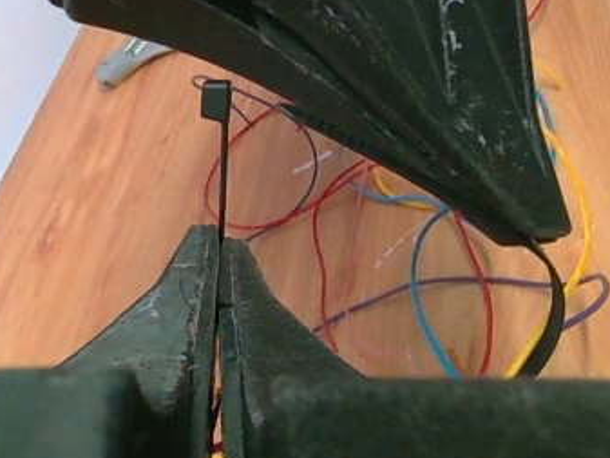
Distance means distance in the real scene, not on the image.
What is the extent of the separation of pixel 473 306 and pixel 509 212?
13.4 centimetres

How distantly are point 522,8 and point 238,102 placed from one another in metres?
0.33

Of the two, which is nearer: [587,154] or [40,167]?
[587,154]

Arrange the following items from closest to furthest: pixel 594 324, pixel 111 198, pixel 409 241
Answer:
pixel 594 324 → pixel 409 241 → pixel 111 198

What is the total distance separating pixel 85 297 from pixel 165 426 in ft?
1.44

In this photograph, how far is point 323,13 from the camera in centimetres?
14.4

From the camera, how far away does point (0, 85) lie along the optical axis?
731 mm

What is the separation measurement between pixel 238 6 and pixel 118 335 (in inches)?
3.58

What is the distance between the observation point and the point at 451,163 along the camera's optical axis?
153 millimetres

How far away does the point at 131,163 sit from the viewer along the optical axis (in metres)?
0.53

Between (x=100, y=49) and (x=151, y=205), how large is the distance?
12.70 inches

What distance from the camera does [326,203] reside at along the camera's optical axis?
36.5 cm

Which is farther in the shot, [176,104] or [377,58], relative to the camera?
[176,104]

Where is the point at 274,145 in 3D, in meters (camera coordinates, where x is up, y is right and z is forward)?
(0.050, -0.019, 0.425)

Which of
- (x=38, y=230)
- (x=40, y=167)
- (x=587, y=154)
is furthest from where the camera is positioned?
(x=40, y=167)

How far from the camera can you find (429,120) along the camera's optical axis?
15.0 centimetres

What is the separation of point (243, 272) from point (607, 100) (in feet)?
0.76

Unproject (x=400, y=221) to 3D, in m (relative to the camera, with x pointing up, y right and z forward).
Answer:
(0.004, 0.042, 0.328)

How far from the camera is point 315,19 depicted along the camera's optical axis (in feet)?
0.47

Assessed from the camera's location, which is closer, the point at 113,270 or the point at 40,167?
the point at 113,270

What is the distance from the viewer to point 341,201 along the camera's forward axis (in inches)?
14.18

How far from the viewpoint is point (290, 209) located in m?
0.38

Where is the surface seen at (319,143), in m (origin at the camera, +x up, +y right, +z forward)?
(0.048, 0.007, 0.397)
